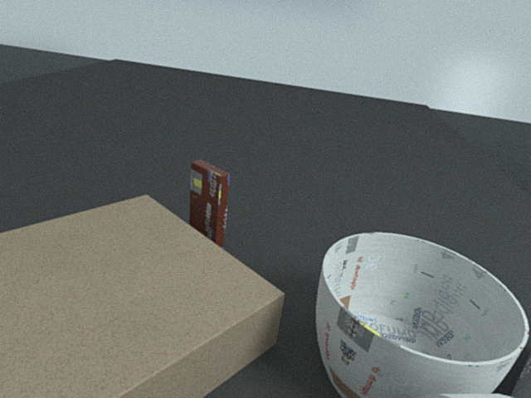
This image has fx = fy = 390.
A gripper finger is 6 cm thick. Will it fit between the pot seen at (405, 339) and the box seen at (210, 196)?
Yep.
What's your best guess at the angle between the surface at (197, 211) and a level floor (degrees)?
90°.
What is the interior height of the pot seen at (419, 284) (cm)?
6 cm.
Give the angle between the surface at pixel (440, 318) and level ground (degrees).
74°.
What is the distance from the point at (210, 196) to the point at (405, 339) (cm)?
18 cm.
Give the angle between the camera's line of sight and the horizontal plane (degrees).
26°.
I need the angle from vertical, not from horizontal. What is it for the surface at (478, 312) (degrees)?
6°.
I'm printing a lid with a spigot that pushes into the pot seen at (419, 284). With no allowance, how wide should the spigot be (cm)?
11 cm.
